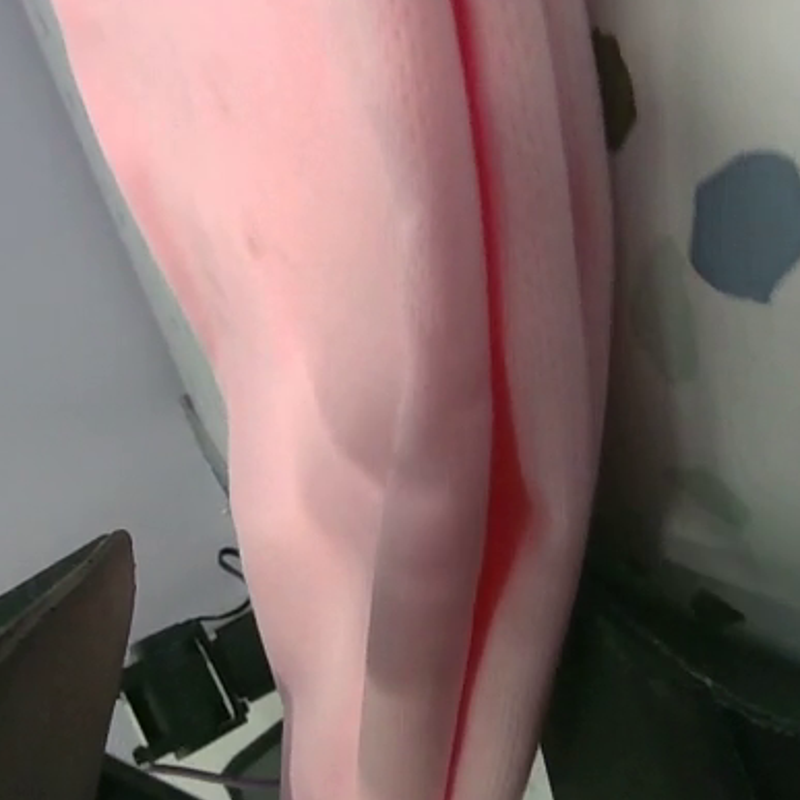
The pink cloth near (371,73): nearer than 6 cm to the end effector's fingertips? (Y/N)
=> N.
